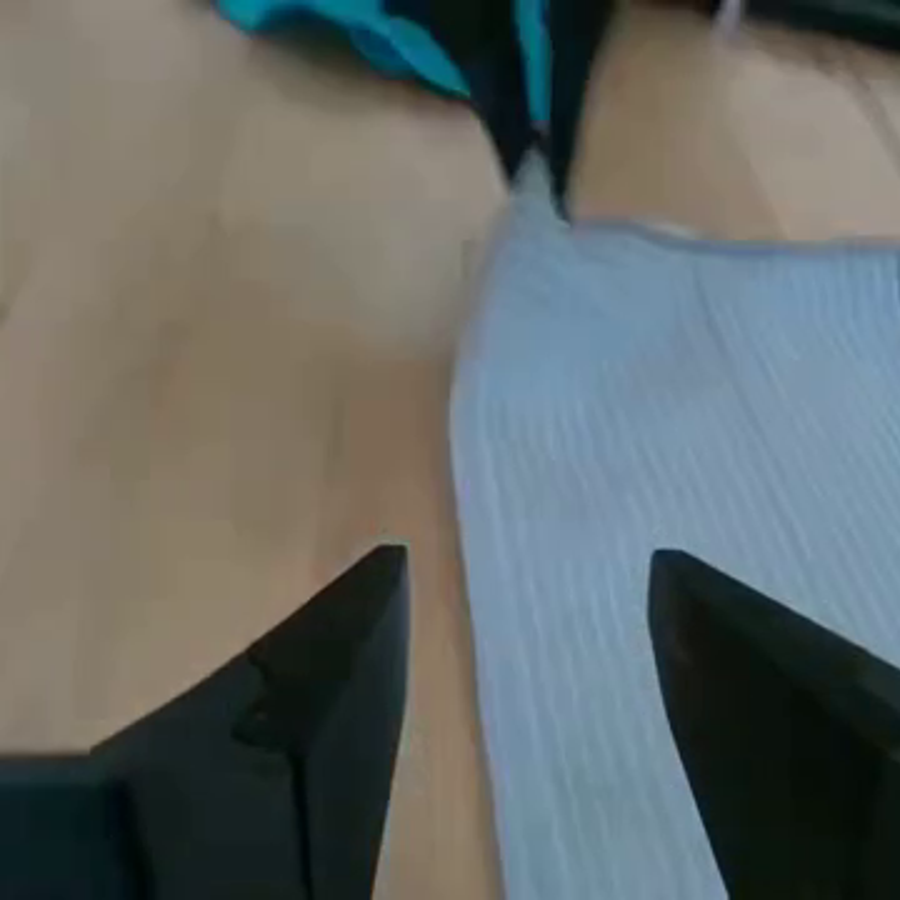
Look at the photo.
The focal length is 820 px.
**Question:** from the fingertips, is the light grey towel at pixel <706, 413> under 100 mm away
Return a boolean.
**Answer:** false

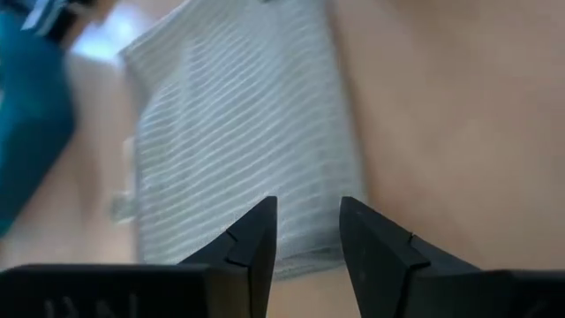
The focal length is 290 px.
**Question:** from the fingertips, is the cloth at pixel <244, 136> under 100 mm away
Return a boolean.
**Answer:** true

